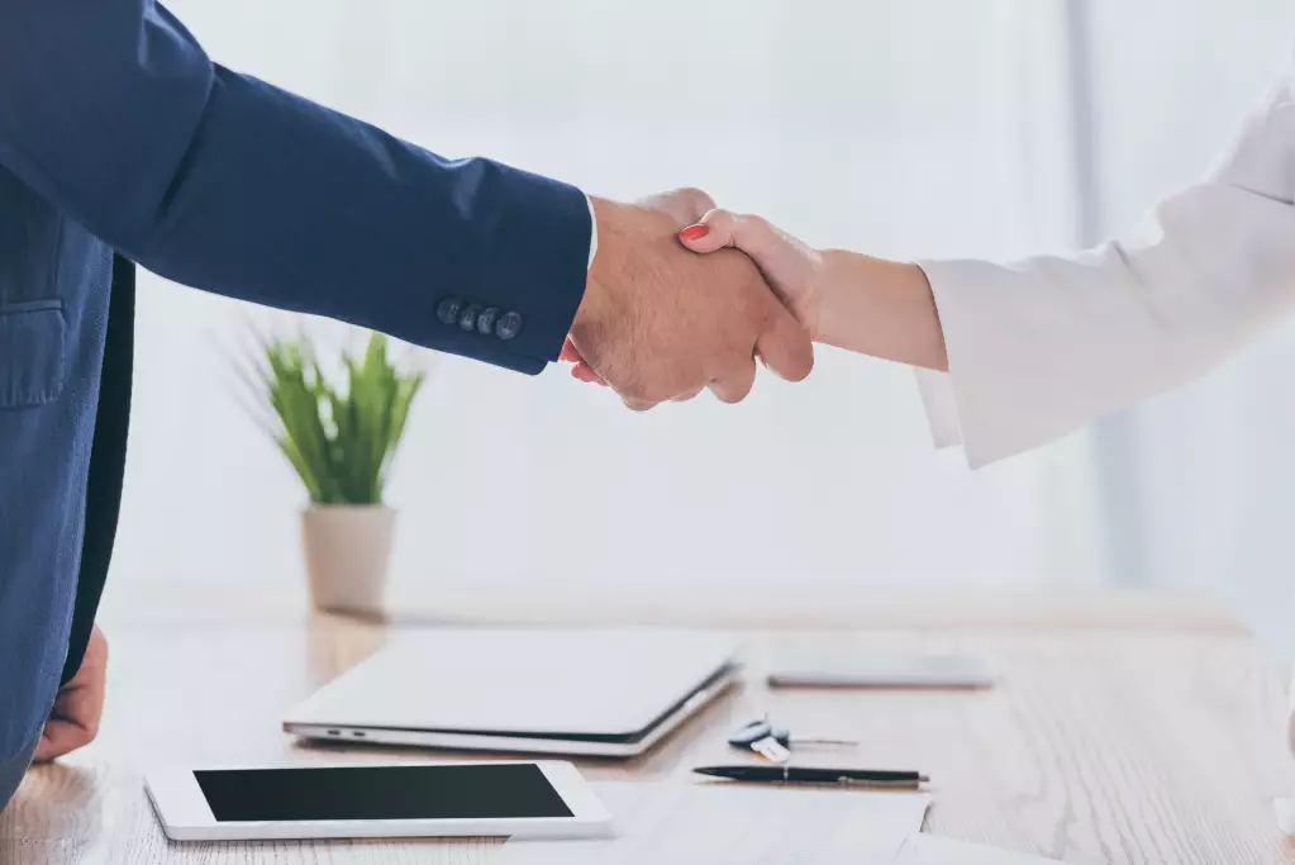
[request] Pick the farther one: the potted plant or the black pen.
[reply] the potted plant
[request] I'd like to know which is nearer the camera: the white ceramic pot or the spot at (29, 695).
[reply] the spot at (29, 695)
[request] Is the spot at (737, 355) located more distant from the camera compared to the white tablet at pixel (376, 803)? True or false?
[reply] true
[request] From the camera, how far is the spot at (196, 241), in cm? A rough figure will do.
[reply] approx. 126 cm
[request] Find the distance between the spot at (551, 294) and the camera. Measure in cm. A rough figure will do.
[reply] approx. 136 cm
